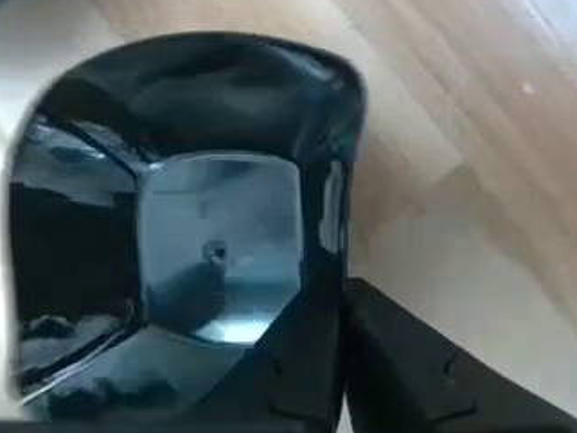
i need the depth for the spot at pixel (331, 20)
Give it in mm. 126
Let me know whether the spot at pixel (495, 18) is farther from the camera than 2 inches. yes
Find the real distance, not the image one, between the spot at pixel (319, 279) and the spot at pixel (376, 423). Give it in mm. 29
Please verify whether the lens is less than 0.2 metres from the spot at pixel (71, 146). yes
